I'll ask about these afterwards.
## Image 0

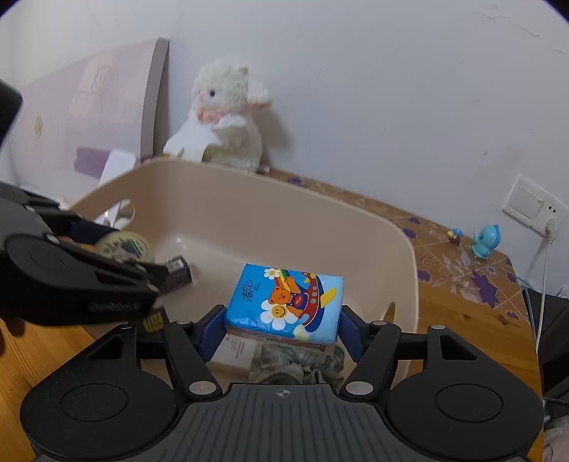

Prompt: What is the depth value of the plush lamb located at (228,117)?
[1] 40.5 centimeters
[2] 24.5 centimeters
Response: 1

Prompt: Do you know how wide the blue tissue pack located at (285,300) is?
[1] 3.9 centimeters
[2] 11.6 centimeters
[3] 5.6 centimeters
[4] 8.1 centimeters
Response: 3

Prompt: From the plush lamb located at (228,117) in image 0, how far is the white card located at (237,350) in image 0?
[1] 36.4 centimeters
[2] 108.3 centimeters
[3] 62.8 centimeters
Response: 1

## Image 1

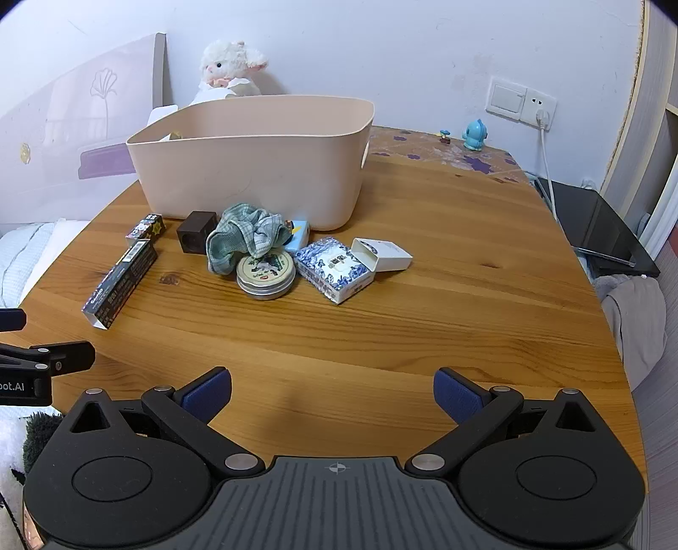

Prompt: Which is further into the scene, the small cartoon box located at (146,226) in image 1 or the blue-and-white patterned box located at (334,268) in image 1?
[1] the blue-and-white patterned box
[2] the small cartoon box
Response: 2

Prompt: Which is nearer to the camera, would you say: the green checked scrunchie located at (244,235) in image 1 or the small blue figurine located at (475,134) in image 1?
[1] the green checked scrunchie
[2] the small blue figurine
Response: 1

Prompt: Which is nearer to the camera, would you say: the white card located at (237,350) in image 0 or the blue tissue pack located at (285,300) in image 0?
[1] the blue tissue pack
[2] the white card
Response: 1

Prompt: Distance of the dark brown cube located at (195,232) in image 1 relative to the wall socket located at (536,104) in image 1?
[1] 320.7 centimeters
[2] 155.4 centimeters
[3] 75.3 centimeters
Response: 3

